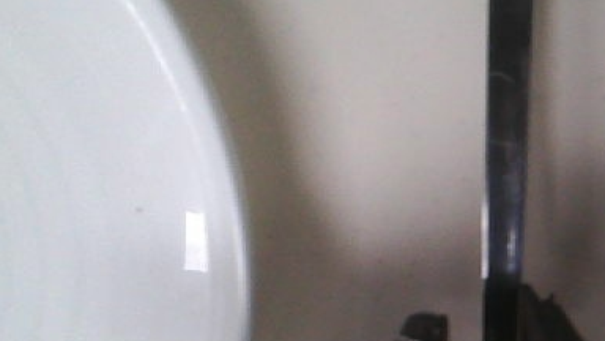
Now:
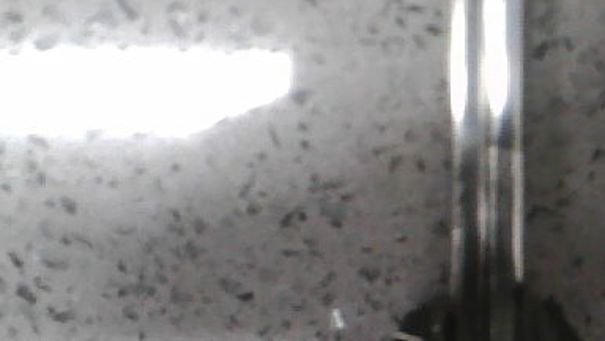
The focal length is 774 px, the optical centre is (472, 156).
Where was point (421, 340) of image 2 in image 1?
on the gripper
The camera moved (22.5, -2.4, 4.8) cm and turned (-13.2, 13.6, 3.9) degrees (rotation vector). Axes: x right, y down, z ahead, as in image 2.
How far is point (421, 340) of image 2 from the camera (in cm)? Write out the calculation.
Same point in image 1: it moves with the camera, so can't triangulate
Depth ≈ 10.3 cm
